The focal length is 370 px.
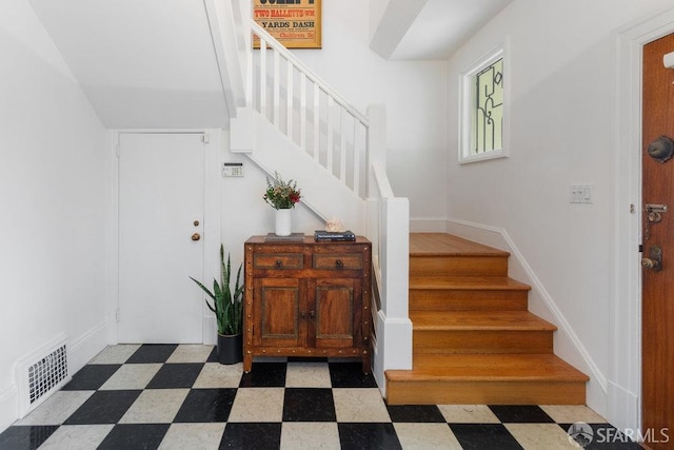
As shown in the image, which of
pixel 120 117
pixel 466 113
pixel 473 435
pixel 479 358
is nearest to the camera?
pixel 473 435

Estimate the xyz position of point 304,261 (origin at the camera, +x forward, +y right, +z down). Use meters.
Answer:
(2.53, -0.22, 0.25)

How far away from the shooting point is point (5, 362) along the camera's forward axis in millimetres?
1952

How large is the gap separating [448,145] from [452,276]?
1.81 metres

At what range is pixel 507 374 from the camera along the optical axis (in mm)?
2168

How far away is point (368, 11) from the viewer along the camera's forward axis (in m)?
3.97

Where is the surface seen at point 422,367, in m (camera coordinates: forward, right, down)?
(2.27, 0.53, 0.88)

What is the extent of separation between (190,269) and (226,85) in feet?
4.87

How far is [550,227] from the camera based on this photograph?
247cm

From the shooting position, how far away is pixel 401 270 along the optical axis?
2.27m

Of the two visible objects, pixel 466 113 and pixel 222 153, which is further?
pixel 466 113

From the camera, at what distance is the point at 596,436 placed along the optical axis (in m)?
1.87

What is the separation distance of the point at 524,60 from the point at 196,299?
319 centimetres

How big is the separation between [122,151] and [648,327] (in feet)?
12.0

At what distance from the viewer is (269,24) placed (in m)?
3.96

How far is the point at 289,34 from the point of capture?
12.9 ft

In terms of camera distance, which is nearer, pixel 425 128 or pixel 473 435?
pixel 473 435

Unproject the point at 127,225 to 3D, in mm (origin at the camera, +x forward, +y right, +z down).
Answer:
(3014, -1715, 0)

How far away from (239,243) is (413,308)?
58.5 inches

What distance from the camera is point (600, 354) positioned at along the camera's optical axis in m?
2.05

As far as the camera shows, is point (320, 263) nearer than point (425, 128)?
Yes

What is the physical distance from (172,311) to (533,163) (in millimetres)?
3043

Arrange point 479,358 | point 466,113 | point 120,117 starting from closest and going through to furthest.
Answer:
point 479,358 < point 120,117 < point 466,113
